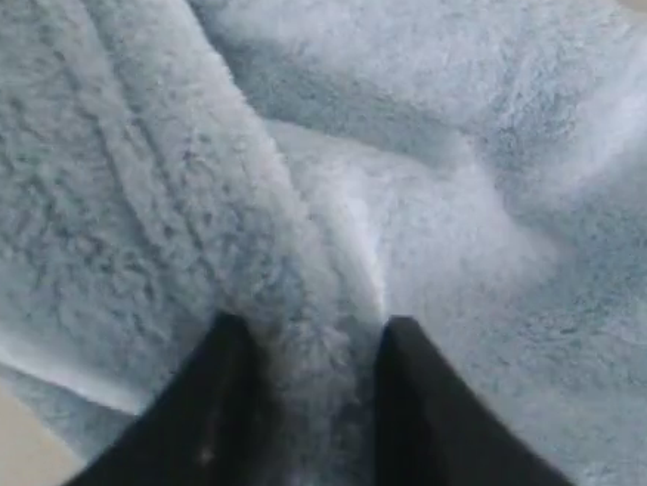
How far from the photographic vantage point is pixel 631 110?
152 mm

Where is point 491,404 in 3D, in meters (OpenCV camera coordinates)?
(0.035, 0.033, 0.156)

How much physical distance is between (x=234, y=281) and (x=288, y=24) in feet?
0.194

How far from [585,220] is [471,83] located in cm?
3.8

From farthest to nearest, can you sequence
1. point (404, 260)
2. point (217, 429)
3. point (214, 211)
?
point (404, 260), point (214, 211), point (217, 429)

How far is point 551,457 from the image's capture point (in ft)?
0.515

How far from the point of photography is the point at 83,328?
0.115m

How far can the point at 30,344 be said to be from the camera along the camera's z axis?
12.0 cm

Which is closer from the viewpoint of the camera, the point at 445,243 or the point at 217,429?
the point at 217,429

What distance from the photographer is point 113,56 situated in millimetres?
117

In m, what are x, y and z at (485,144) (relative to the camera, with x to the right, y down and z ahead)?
(0.034, -0.021, 0.150)

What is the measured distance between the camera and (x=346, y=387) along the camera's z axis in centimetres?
10.5

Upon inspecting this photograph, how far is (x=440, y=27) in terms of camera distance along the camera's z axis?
0.145 metres

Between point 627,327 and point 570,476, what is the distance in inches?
1.30

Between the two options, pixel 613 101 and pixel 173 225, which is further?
pixel 613 101

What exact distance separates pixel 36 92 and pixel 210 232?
3.8 cm

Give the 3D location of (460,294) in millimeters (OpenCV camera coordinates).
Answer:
(28, 10, 151)

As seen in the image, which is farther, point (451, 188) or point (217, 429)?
point (451, 188)

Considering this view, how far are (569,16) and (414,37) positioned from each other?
3.3 centimetres

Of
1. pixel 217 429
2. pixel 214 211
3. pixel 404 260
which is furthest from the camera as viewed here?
pixel 404 260

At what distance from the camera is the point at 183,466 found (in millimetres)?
78

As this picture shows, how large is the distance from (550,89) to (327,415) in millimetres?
85

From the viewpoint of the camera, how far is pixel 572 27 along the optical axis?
0.149 meters
